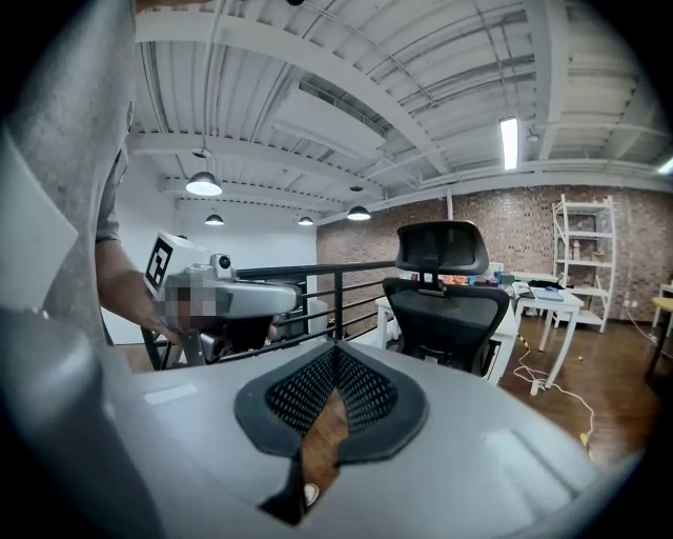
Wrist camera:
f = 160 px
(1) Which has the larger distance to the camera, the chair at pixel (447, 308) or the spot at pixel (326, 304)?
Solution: From the camera's viewpoint, the farther of the chair at pixel (447, 308) and the spot at pixel (326, 304) is the spot at pixel (326, 304).
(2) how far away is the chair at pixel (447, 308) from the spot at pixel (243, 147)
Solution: In the real scene, the spot at pixel (243, 147) and the chair at pixel (447, 308) are separated by 10.7 feet, point to point.
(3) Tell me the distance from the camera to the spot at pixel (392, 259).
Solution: The spot at pixel (392, 259) has a depth from the camera of 14.2 feet.
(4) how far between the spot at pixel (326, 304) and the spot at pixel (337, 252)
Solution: The estimated distance from the spot at pixel (337, 252) to the spot at pixel (326, 304) is 8.4 feet.
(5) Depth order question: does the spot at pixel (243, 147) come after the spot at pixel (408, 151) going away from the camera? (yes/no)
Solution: no
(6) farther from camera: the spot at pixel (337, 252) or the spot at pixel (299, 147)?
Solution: Of the spot at pixel (337, 252) and the spot at pixel (299, 147), the one sitting further away is the spot at pixel (337, 252).
